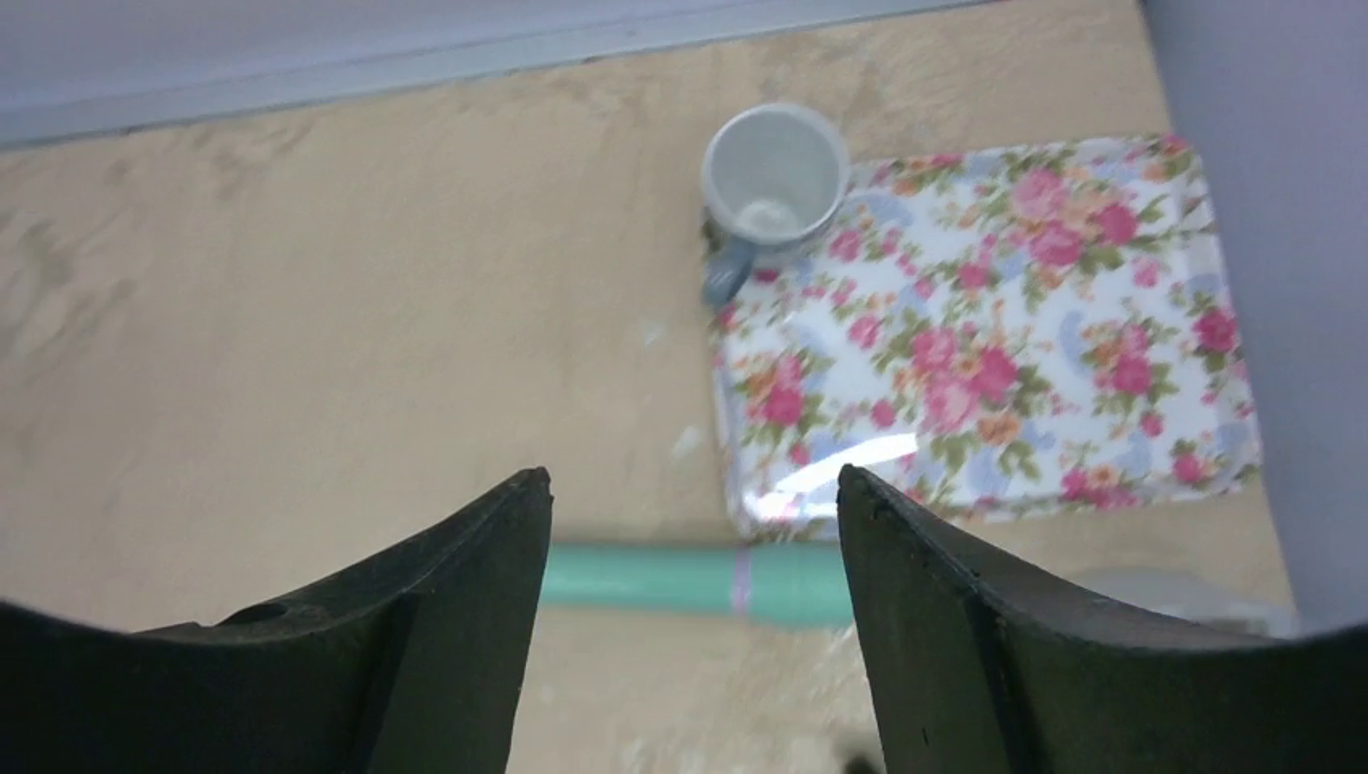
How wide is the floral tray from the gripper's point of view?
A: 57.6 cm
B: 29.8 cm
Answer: B: 29.8 cm
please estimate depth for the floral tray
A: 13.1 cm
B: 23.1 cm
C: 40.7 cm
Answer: C: 40.7 cm
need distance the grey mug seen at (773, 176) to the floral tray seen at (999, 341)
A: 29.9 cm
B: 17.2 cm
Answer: B: 17.2 cm
